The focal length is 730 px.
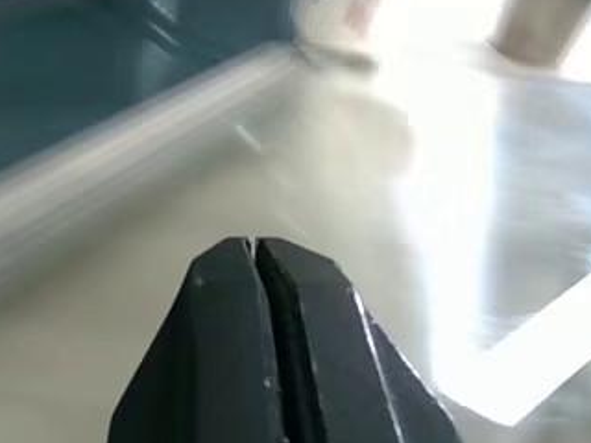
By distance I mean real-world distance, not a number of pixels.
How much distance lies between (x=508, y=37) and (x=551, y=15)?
2.9cm

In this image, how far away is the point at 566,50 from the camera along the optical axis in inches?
20.13

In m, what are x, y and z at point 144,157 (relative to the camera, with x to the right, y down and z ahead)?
(-0.057, -0.024, 0.271)

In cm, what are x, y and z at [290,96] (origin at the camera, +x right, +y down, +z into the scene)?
(-0.3, -6.2, 36.6)

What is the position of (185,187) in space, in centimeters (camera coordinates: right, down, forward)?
(-4.3, -1.3, 28.0)

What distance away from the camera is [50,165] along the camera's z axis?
23.3 cm

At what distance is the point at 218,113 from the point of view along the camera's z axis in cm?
31.5

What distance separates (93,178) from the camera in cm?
24.6

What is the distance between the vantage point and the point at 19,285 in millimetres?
205

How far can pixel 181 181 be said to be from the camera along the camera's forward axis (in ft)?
0.928

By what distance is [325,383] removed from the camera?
6.6cm

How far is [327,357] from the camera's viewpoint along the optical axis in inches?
2.71

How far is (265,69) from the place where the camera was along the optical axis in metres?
0.348
